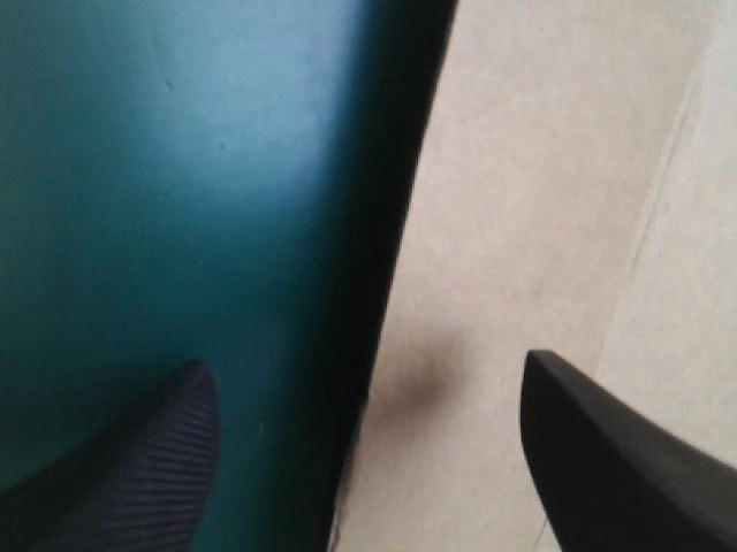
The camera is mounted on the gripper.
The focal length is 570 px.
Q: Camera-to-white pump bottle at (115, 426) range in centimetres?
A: not in view
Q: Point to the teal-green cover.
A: (173, 174)
